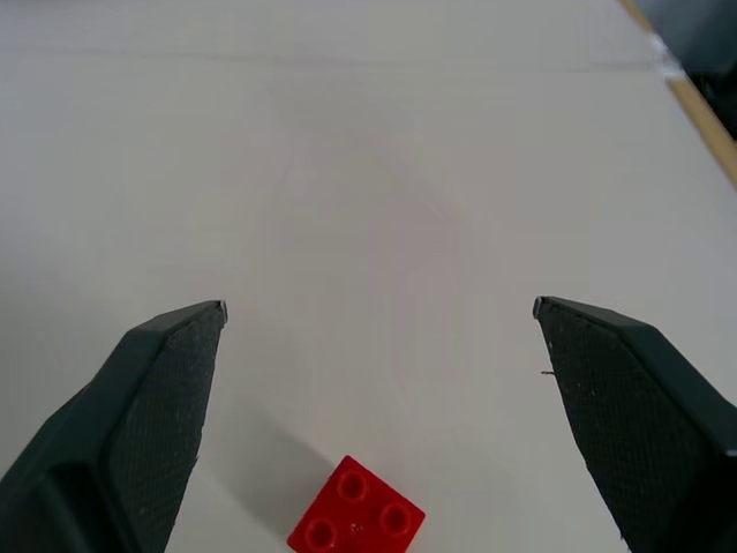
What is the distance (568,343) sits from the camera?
3.59 inches

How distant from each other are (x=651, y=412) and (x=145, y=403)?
0.238 ft

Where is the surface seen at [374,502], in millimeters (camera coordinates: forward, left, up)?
(130, -2, -65)

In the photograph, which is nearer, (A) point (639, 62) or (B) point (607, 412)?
(B) point (607, 412)

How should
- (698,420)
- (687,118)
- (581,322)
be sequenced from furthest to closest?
(687,118) → (581,322) → (698,420)

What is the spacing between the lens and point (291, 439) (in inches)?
6.18

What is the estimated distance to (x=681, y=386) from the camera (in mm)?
64

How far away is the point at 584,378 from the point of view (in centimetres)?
8.4

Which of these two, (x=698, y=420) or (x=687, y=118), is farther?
(x=687, y=118)

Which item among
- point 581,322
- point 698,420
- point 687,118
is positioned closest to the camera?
point 698,420

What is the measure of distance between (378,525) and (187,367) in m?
0.08

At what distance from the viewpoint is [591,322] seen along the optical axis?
0.08 metres

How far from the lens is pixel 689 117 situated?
0.32 metres

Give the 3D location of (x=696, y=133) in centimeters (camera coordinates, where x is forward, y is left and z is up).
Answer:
(31.3, -22.5, 9.9)

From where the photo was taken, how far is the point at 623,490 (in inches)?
2.83

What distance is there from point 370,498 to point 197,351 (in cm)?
7.3

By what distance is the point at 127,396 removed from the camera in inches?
2.41

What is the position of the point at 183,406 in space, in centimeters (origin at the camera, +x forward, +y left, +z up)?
(7.9, 3.2, -2.3)

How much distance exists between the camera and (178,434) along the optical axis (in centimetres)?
7.5

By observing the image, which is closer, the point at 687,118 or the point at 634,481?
the point at 634,481
